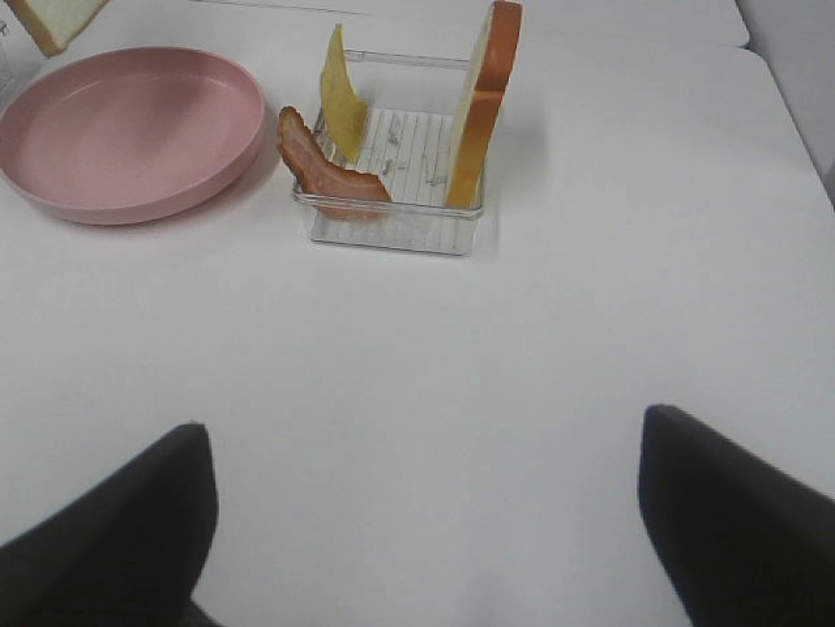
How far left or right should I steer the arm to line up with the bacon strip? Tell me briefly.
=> 6.2 centimetres to the left, more or less.
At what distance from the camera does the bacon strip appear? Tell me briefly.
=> Maybe 46.8 centimetres.
